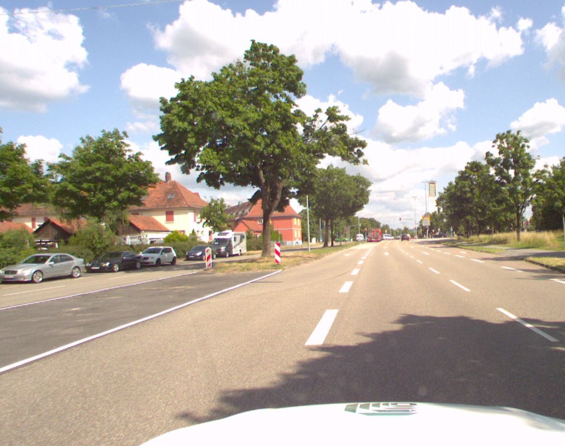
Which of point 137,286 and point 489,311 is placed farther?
point 137,286

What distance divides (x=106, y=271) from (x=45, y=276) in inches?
218

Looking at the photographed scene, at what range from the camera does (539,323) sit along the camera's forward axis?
6.75m

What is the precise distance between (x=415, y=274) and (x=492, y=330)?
398 inches

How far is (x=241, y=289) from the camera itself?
44.1ft

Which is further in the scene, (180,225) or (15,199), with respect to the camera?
(180,225)

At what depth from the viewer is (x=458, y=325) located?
695cm

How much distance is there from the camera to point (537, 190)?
144ft

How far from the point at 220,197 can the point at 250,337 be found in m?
51.4

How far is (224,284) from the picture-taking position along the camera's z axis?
50.7ft

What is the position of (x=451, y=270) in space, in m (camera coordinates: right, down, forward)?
(7.39, 2.03, 18.13)

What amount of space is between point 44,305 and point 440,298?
10418 mm

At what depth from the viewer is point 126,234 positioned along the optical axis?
5934cm

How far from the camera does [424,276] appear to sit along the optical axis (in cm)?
1570

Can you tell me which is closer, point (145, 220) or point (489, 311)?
point (489, 311)

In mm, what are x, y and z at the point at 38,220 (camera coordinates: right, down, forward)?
(-32717, -125, 70631)

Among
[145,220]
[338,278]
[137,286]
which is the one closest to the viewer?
[338,278]

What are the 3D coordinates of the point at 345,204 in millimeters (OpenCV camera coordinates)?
(8955, -2414, 59301)

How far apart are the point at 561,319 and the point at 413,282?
6.87 metres

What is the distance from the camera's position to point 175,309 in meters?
10.4

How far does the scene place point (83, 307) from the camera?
11.7 metres

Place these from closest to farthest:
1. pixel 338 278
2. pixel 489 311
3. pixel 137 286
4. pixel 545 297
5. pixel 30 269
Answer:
pixel 489 311, pixel 545 297, pixel 338 278, pixel 137 286, pixel 30 269

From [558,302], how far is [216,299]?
8.12 meters
